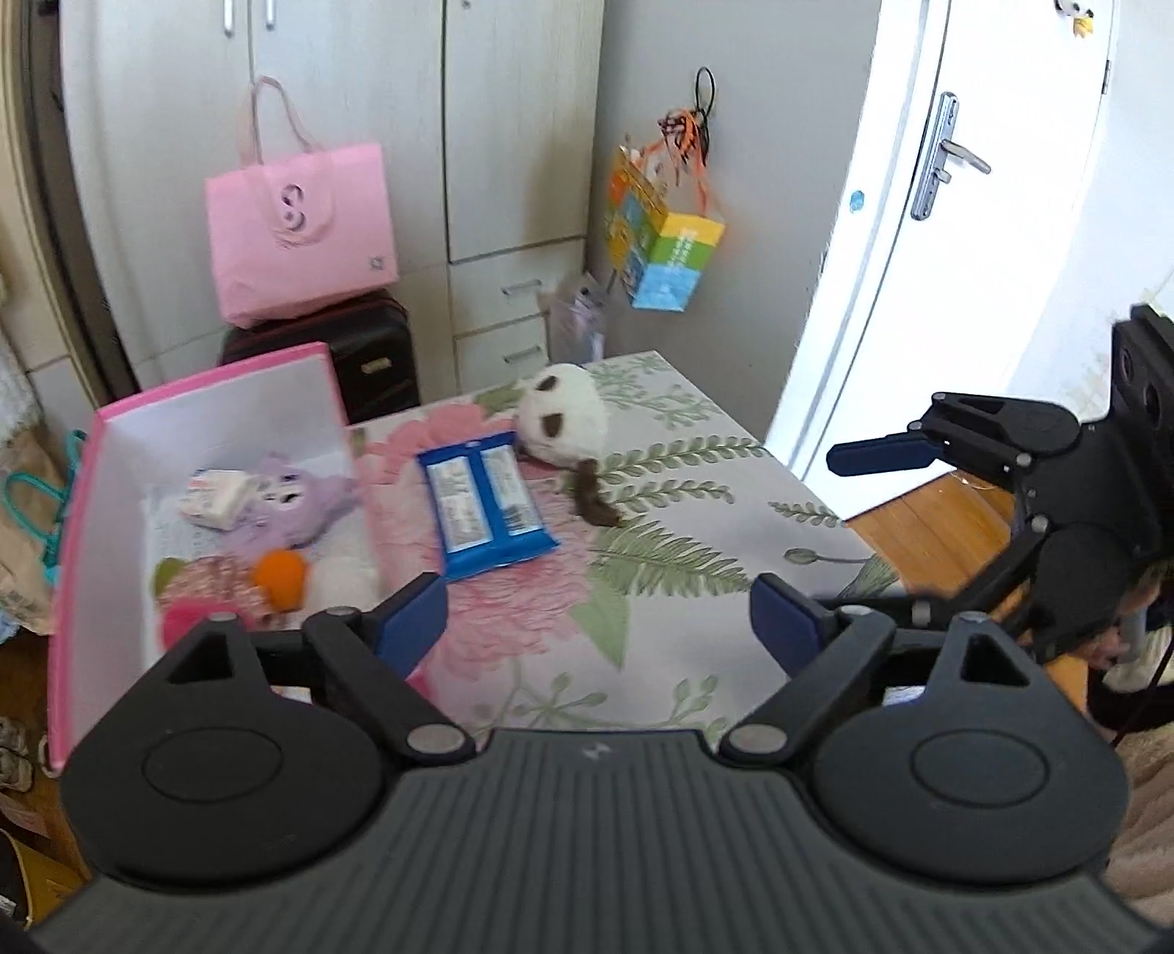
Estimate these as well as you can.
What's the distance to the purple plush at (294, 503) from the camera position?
13.5 in
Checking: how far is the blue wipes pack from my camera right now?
15.2 in
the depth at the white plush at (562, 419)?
16.3 in
